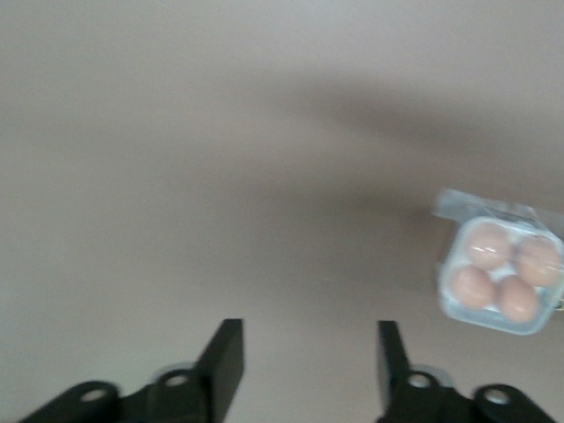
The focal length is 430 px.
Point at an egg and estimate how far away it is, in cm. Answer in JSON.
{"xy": [487, 242], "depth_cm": 39.9}
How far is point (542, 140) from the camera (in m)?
0.395
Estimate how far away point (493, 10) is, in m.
0.355
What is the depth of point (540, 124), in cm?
38.9
